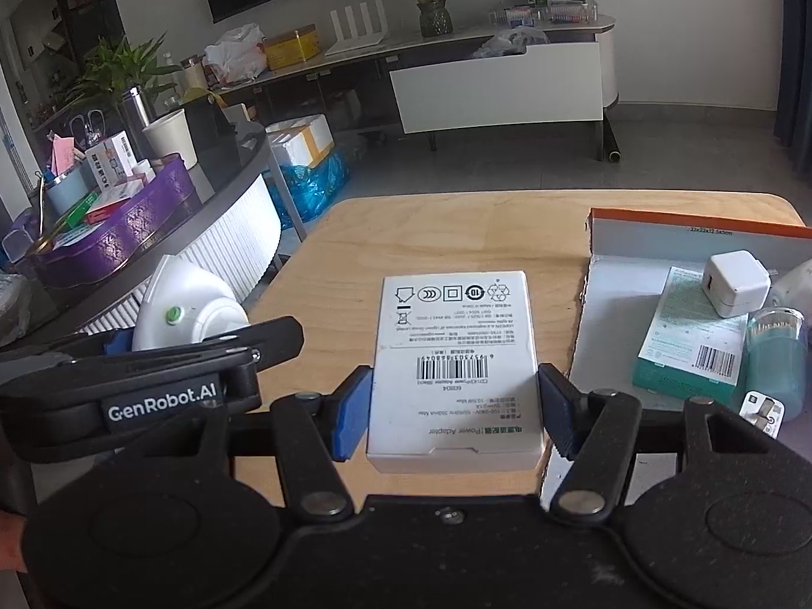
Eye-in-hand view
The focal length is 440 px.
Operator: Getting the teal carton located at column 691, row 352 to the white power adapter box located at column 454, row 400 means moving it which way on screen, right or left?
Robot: Left.
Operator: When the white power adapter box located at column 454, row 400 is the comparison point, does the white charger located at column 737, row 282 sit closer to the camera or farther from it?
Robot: Farther.
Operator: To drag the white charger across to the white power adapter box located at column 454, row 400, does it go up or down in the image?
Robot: Down.
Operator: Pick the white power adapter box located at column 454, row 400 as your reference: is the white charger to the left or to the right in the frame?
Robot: Right.
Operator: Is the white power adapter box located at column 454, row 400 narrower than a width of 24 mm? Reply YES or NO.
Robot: NO.
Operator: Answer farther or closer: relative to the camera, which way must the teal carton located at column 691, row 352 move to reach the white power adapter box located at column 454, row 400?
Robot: Closer.
